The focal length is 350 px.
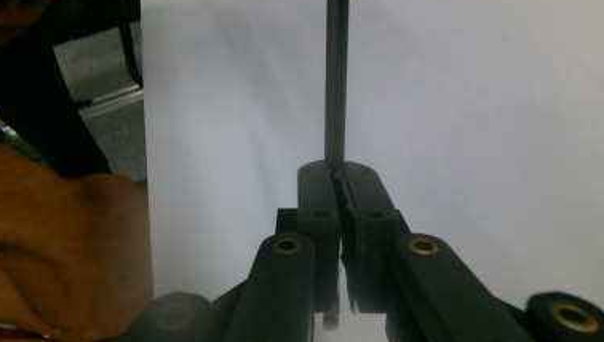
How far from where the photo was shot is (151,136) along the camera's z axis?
0.260m

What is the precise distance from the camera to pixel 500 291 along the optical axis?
0.564ft

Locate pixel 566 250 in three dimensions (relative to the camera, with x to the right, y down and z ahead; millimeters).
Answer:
(137, 41, 178)

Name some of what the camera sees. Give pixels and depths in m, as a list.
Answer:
- pen (334, 66): 0.081 m

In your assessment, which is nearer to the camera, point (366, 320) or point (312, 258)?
point (312, 258)

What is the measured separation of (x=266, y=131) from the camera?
248mm

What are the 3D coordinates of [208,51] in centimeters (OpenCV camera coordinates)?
(-8.2, -10.5, 30.5)

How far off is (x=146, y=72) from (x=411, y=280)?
306 millimetres

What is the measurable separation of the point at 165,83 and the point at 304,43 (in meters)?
0.121

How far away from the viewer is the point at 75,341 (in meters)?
0.217

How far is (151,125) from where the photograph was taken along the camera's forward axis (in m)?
0.266

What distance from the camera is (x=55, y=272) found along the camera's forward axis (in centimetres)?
25.0

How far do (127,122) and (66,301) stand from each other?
112.8 centimetres

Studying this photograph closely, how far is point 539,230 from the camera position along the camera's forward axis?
7.30 inches

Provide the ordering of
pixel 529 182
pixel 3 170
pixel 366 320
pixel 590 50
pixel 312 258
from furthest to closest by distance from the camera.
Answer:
pixel 3 170 → pixel 590 50 → pixel 529 182 → pixel 366 320 → pixel 312 258

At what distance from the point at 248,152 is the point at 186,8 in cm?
20.2

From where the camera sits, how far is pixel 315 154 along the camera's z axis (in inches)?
9.12
